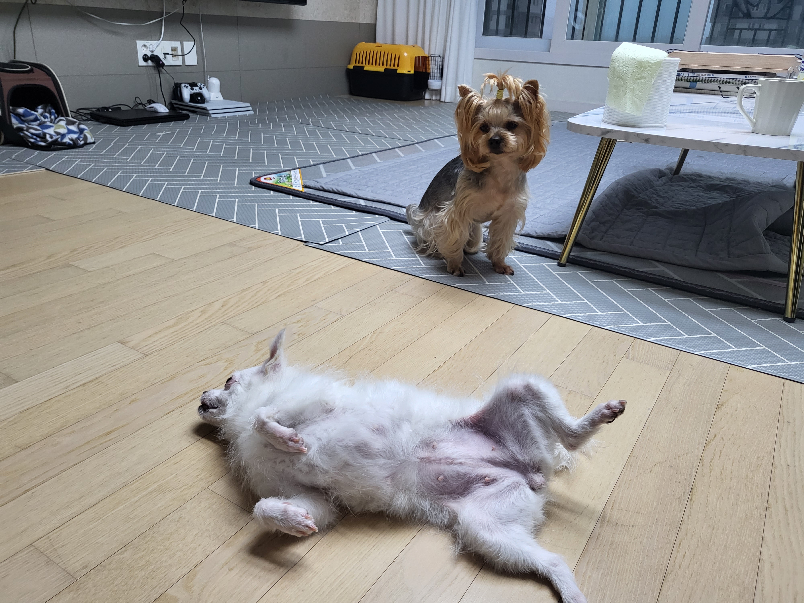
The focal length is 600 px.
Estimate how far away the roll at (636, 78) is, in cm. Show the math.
Opposite edges: (644, 46), (616, 109)
Actual span: about 14.1 cm
Span in pixels = sqrt((644 - 616)^2 + (109 - 46)^2) = 69 px
Depth = focal length * actual span / span in pixels = 600 * 14.1 / 69 = 122.6 cm
